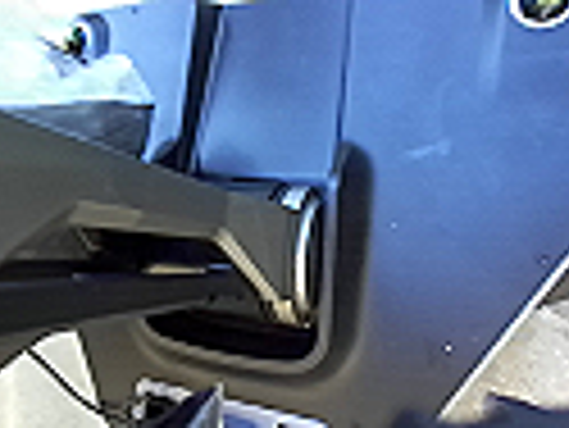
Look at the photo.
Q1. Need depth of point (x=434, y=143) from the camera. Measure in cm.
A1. 38.3

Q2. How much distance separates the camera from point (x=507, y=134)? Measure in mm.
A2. 365

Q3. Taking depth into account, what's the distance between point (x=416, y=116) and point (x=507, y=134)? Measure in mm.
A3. 82

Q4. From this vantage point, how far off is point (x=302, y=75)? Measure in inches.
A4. 17.7

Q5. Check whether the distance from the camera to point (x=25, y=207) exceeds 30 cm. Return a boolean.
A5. false

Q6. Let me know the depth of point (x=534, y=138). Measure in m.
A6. 0.358

